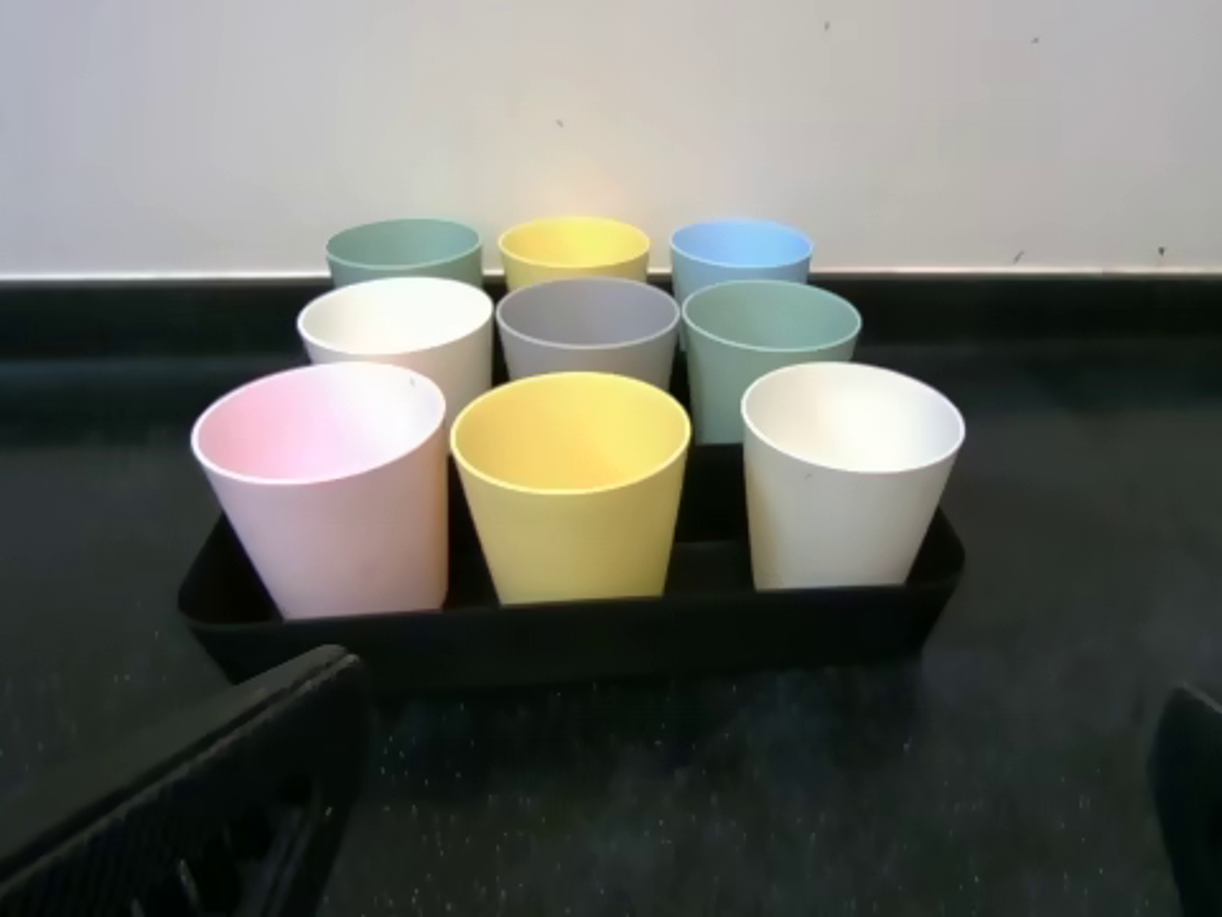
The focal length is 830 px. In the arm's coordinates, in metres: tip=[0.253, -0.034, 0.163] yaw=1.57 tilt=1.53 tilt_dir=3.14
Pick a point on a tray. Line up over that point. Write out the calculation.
Tray: pixel (558, 635)
Spot straight below the gripper: below the image
Gap right in the image ≈ -0.055 m
Gap up in the image ≈ 0.137 m
Image right, in the arm's axes = (cos(yaw), sin(yaw)) = (cos(1.57), sin(1.57)) = (0.001, 1.000)
Image up, in the arm's axes = (-sin(yaw), cos(yaw)) = (-1.000, 0.001)
Move = gap right * image right + gap up * image up = -0.055 * (0.001, 1.000) + 0.137 * (-1.000, 0.001) = (-0.137, -0.055) m
New position = tip + move = (0.253, -0.034) + (-0.137, -0.055) = (0.116, -0.089) m
Length of the move = sqrt((-0.137)^2 + (-0.055)^2) = 0.148 m
Lined up before the move (within 0.02 m)? 0.148 >= 0.02, so no
